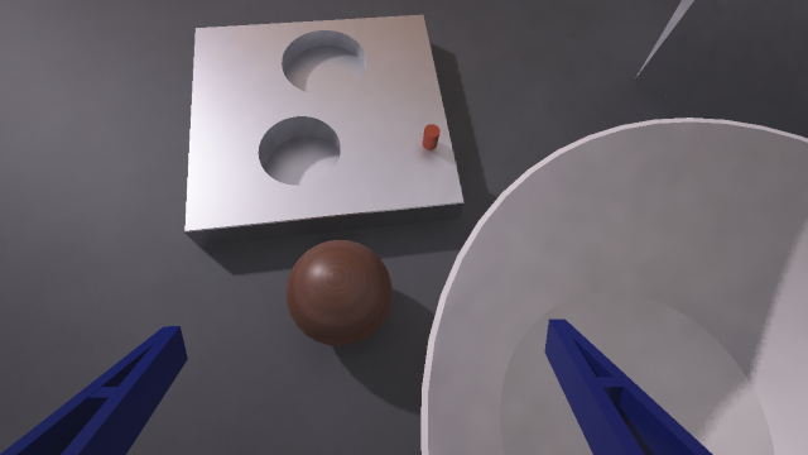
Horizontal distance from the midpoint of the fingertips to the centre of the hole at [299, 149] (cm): 10.3
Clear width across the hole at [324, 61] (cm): 4.4
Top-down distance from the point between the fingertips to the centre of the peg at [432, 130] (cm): 10.6
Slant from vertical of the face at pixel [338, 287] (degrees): 79
